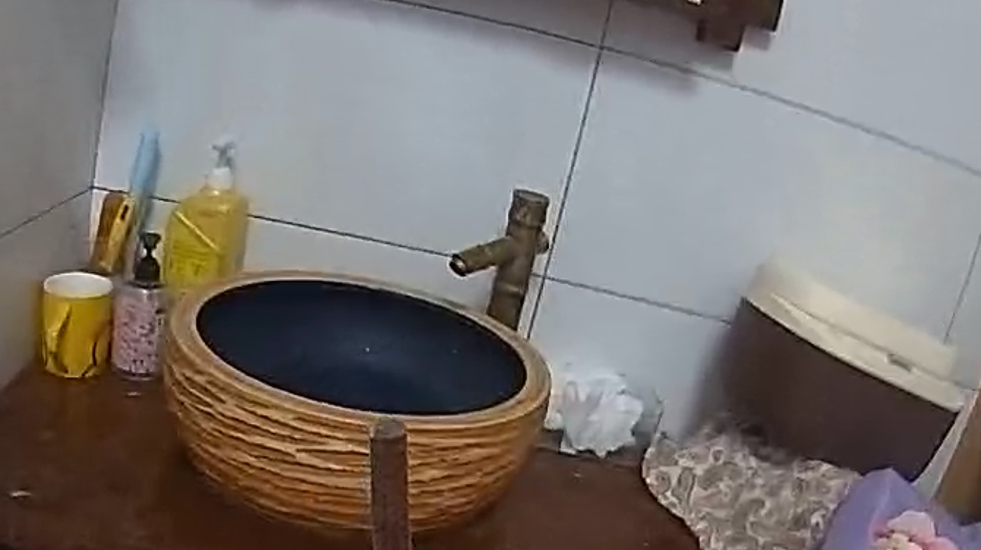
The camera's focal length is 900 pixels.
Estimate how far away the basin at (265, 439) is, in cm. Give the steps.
Physical size ≈ 34.0 cm
Opposite edges: (166, 390), (543, 416)
Size in pixels = sqrt((543 - 166)^2 + (416 - 390)^2) = 378 px
Depth = focal length * physical size / size in pixels = 900 * 34.0 / 378 = 81.0 cm
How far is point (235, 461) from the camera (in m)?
0.773
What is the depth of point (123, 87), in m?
1.044
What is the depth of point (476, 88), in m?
1.021
